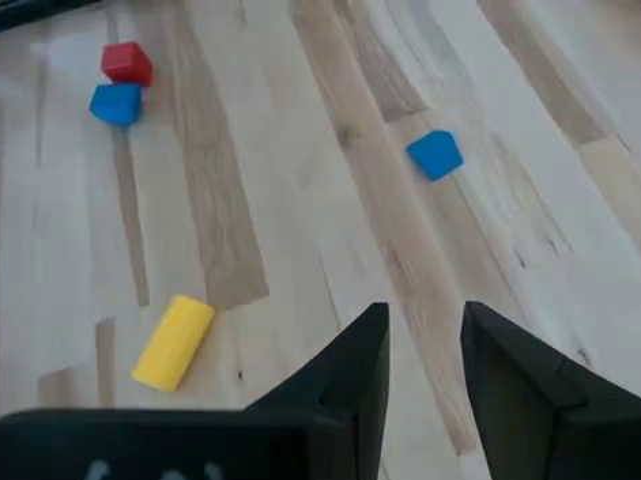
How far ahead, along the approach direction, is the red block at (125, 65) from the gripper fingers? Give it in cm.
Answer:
About 34.4cm.
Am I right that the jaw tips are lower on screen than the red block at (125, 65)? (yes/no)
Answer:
Yes.
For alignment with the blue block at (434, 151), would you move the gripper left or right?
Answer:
Right, judging by the image.
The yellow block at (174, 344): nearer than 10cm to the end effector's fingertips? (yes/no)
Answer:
No
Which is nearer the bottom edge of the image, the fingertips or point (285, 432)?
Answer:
Point (285, 432) is nearer the bottom of the image than the fingertips.
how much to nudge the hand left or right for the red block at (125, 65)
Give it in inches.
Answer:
My estimate is 9.9in to the left.
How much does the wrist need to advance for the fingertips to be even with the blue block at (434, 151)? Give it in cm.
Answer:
Around 26.2cm forward.
